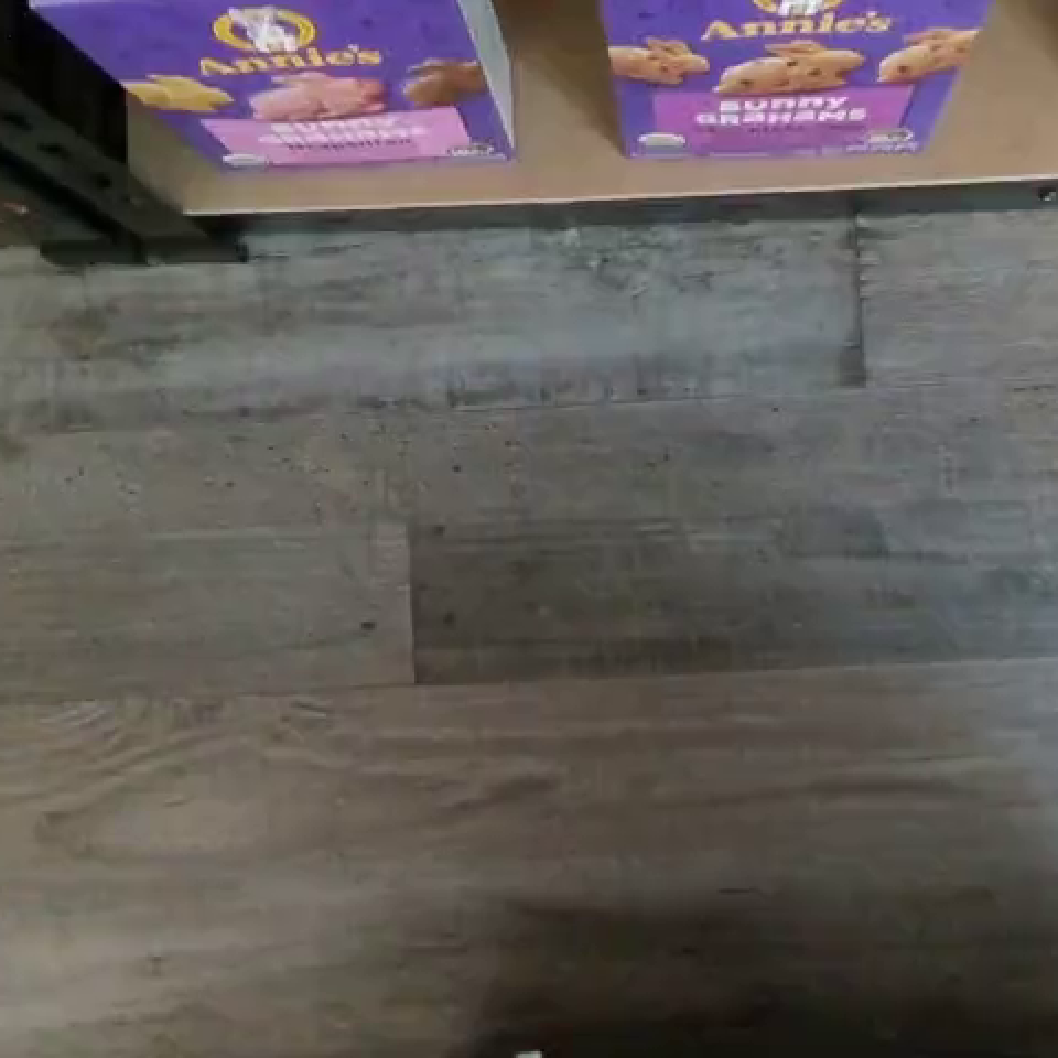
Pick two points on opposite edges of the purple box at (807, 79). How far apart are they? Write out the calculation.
True size: about 13.5 cm
Opposite edges: (616, 79), (953, 79)
Apparent size = 953 - 616 = 337 px
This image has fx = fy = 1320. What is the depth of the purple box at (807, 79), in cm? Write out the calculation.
Distance from the camera = focal length * true size / apparent size = 1320 * 13.5 / 337 = 52.9 cm
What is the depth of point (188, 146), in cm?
63.4
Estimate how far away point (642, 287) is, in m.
0.693
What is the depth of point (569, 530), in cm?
68.7
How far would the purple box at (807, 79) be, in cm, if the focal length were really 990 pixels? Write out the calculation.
Distance from the camera = focal length * true size / apparent size = 990 * 13.5 / 337 = 39.7 cm
